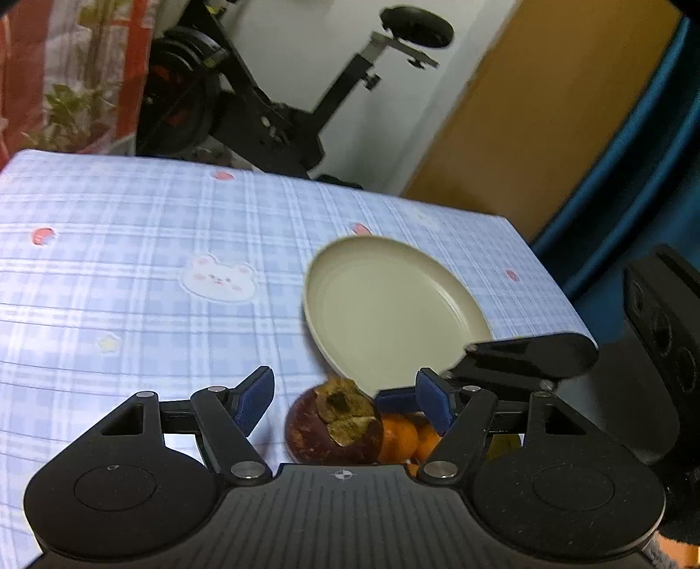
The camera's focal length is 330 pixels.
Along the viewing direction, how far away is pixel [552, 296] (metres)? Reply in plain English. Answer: Pixel [552, 296] lies at roughly 0.443 m from the camera.
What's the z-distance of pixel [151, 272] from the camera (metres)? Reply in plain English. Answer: The camera is separated from pixel [151, 272] by 0.207 m.
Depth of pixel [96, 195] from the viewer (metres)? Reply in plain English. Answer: Pixel [96, 195] is at a depth of 0.230 m.
